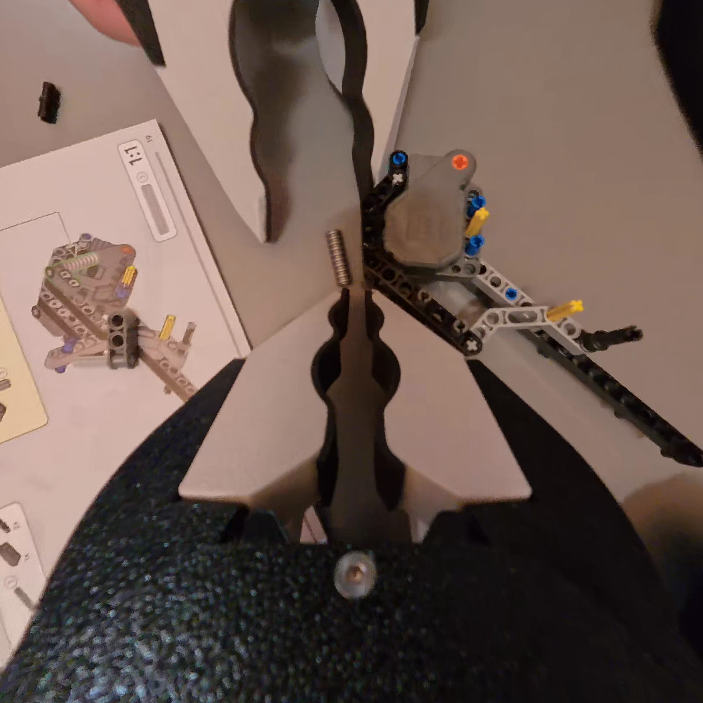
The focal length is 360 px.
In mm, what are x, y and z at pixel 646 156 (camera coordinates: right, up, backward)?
(154, 102, -176)

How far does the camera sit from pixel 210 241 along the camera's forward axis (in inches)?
6.22

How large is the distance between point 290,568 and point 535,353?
15.4 centimetres

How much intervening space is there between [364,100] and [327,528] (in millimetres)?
169

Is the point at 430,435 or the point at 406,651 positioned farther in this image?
the point at 430,435

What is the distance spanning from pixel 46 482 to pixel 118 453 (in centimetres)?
2.9

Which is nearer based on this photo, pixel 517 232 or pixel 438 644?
pixel 438 644

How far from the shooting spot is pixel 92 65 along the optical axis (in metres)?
0.154

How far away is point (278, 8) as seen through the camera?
0.530ft

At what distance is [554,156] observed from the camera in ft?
0.563

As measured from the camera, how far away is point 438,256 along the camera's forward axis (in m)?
0.127

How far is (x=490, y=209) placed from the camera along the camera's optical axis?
168 millimetres

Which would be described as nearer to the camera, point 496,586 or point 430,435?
point 496,586

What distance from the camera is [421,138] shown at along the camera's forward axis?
0.166 metres

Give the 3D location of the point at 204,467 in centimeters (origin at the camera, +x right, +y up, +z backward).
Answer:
(-2.8, -2.2, -7.1)

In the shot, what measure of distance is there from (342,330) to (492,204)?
10.6 centimetres

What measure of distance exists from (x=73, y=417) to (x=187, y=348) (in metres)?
0.052

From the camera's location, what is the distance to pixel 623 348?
17.2 centimetres

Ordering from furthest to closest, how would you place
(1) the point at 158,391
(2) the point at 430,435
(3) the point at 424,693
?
(1) the point at 158,391 > (2) the point at 430,435 > (3) the point at 424,693

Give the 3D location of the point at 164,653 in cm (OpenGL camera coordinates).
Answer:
(-2.2, -3.6, -4.6)

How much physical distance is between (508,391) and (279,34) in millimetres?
192

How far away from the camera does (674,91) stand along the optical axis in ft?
0.584

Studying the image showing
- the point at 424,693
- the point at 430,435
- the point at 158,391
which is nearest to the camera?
the point at 424,693
